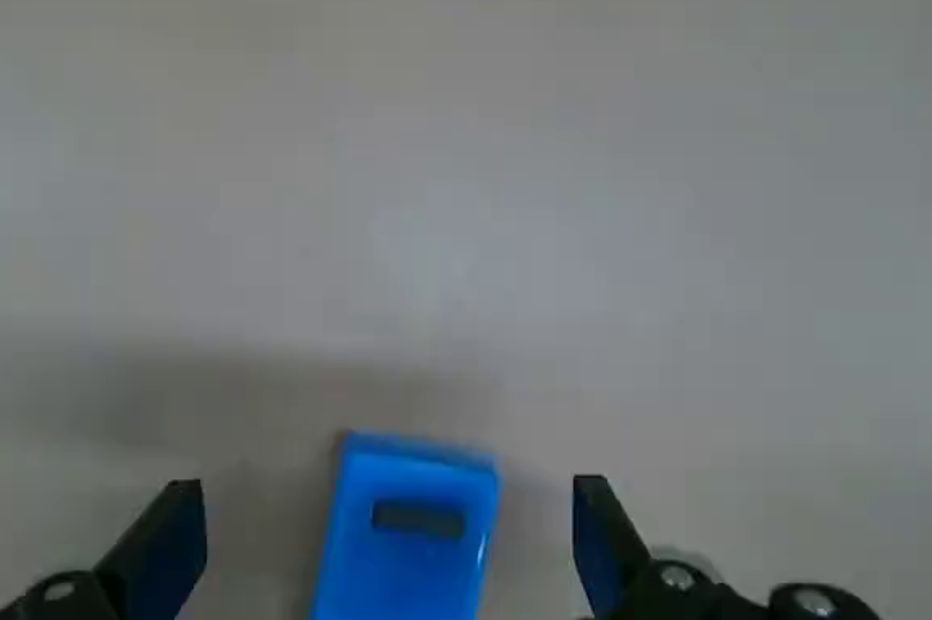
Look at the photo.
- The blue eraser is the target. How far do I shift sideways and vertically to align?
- right 0.4 centimeters / down 2.8 centimeters
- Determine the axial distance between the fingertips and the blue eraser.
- 3.4 centimeters
